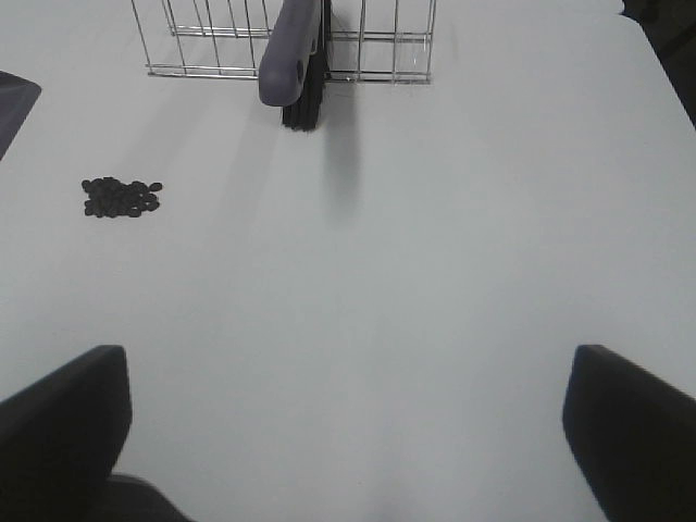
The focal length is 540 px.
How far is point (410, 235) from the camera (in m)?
0.445
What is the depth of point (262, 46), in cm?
62.1
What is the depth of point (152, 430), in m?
0.345
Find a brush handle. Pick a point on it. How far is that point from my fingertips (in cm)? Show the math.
Where the fingertips would meet: at (349, 383), depth ≈ 12.0 cm
Brush handle: at (294, 42), depth ≈ 36.7 cm
Forward = object depth - fingertip depth = 36.7 - 12.0 = 24.7 cm
Right of the fingertips ≈ -3.6 cm
Down from the fingertips ≈ -16.5 cm
Total distance = sqrt(forward^2 + right^2 + down^2) = sqrt(24.7^2 + (-3.6)^2 + (-16.5)^2) = 29.9 cm
